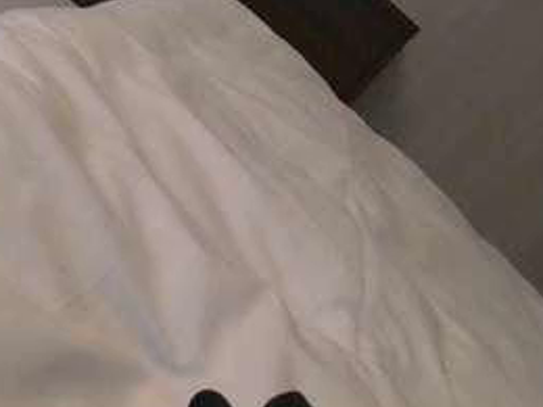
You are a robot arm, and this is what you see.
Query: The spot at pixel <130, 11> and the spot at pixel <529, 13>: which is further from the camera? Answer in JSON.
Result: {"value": "spot at pixel <529, 13>"}
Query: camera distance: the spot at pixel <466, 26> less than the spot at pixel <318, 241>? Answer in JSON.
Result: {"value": false}
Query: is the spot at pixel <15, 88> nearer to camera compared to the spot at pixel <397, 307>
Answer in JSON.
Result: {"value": true}
